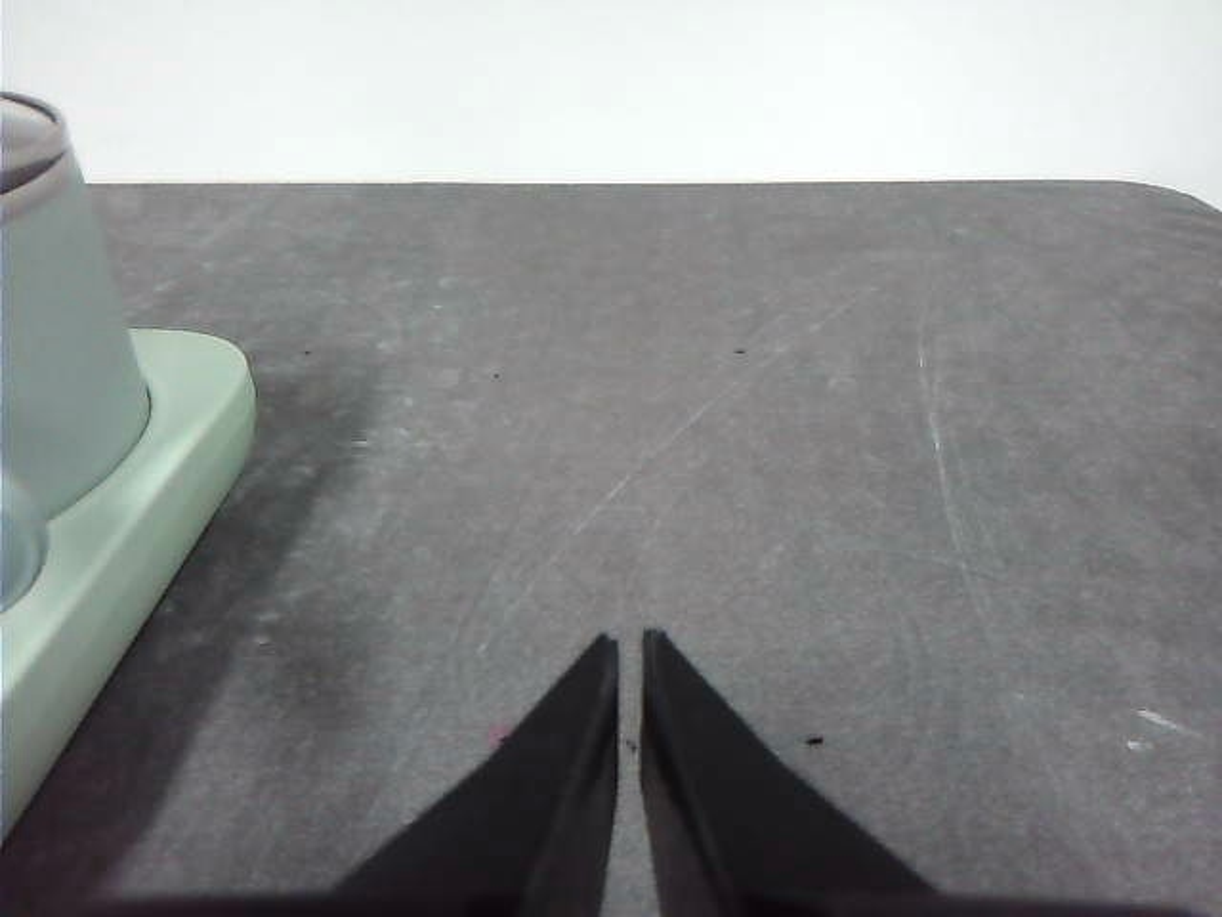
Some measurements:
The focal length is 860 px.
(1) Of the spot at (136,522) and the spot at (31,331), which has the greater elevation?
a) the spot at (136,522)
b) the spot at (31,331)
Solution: b
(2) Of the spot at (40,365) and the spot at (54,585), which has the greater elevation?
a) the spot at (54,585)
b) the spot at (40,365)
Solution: b
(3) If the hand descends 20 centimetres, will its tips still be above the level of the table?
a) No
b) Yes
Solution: a
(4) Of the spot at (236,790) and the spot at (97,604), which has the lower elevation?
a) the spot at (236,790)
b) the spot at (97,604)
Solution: a
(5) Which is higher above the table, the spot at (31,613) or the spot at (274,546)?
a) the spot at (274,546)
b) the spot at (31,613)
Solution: b
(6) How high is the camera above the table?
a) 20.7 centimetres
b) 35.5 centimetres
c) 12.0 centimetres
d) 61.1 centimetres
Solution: a
